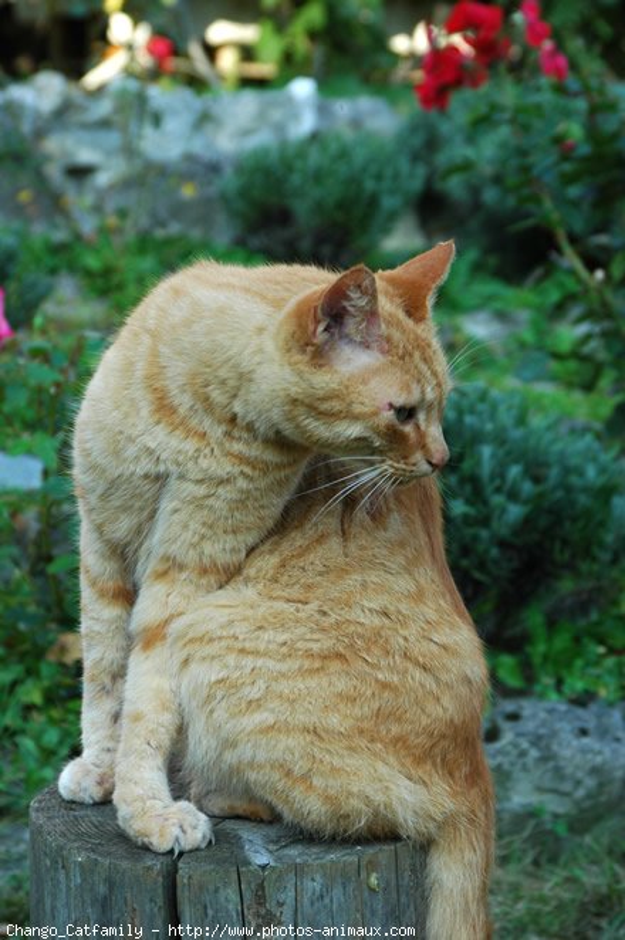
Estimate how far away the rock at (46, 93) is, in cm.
896.1
